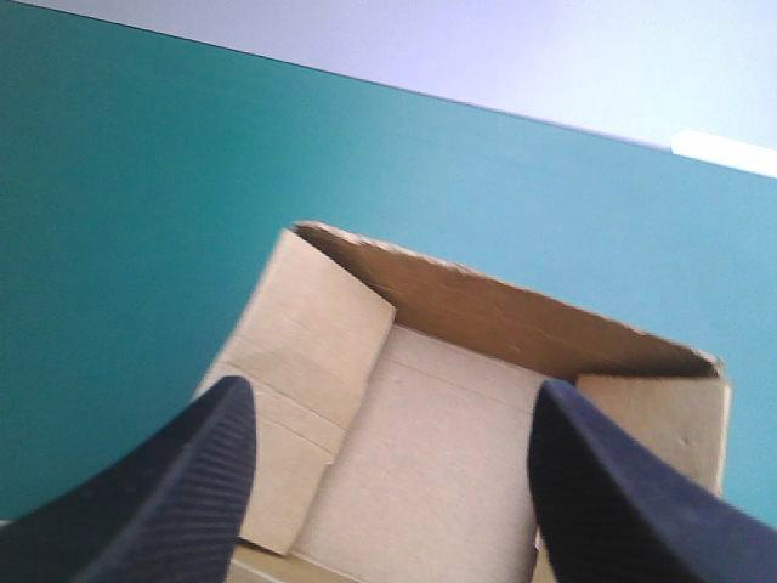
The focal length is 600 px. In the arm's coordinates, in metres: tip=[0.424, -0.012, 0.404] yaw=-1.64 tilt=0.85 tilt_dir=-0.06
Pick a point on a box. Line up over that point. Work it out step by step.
Box: at (395, 363)
Where the gripper would land: (384, 535)
Gap right in the image ≈ 0.006 m
Gap up in the image ≈ 0.119 m
Image right, in the arm's axes = (cos(yaw), sin(yaw)) = (cos(-1.64), sin(-1.64)) = (-0.069, -0.998)
Image up, in the arm's axes = (-sin(yaw), cos(yaw)) = (0.998, -0.069)
Move = gap right · image right + gap up · image up = 0.006 · (-0.069, -0.998) + 0.119 · (0.998, -0.069) = (0.118, -0.014) m
Target = tip + move = (0.424, -0.012) + (0.118, -0.014) = (0.542, -0.026) m
Length of the move = √(0.118² + (-0.014)²) = 0.119 m
Lined up before the move (within 0.02 m)? 0.119 ≥ 0.02, so no
